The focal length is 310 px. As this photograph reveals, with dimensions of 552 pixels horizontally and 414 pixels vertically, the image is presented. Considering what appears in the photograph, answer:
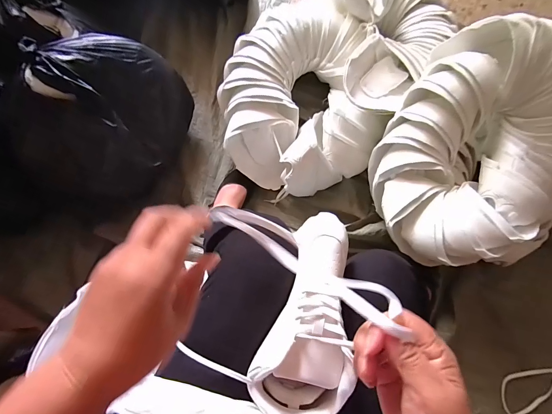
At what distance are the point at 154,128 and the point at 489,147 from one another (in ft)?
2.727

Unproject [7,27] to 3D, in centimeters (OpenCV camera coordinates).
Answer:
(-60.5, -40.3, 75.3)

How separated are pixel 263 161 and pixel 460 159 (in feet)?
1.675

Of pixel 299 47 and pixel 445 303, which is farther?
pixel 299 47

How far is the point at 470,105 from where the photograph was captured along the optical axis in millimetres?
689

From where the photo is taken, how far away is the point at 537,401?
0.751 metres

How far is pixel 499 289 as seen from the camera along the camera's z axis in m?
0.783

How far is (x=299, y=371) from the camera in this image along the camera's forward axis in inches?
12.70

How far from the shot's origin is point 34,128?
2.364ft

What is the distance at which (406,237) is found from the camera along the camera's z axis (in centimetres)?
70.6

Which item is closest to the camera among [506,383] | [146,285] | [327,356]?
[146,285]

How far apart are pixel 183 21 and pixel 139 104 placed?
474 millimetres

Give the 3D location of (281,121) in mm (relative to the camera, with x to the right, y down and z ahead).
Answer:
(17, -232, 867)

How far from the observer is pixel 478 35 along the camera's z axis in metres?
0.684

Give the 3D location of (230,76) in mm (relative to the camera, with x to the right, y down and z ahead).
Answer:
(-121, -350, 871)

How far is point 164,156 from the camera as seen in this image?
816 millimetres

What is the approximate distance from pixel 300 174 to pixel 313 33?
15.63 inches

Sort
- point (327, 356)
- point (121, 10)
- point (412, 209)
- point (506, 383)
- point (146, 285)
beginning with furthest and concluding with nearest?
point (121, 10) → point (506, 383) → point (412, 209) → point (327, 356) → point (146, 285)

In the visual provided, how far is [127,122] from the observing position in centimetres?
71.9

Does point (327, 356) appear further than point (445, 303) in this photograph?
No

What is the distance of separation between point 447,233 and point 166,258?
2.015 ft

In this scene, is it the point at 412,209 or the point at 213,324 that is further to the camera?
the point at 412,209

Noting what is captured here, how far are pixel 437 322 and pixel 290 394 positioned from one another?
1.937 ft
